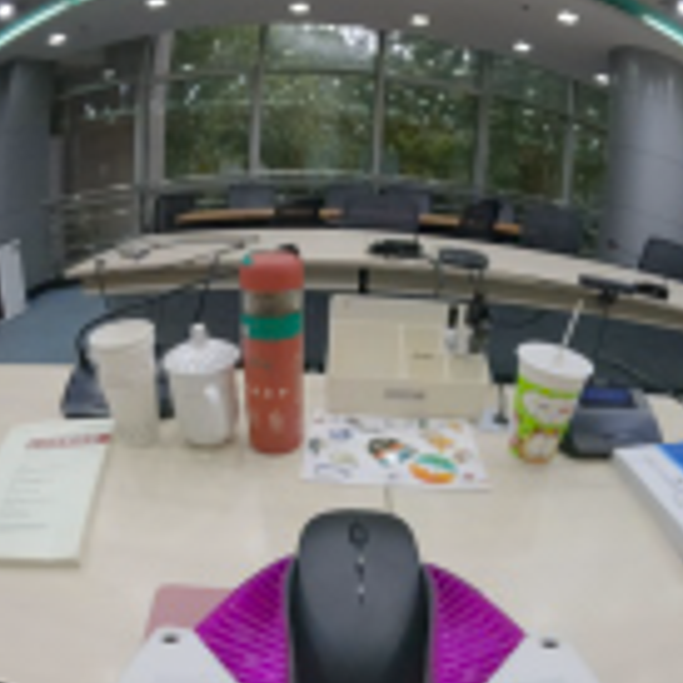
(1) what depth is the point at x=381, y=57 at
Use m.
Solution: ~4.338 meters.
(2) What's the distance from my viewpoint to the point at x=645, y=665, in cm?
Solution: ~21.0 centimeters.
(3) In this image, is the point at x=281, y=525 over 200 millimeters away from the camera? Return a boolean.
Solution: True
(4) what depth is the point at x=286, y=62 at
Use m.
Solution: ~4.326 meters.
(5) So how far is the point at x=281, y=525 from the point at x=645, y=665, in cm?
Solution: ~36.7 centimeters.
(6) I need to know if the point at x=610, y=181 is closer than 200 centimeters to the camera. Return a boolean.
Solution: False
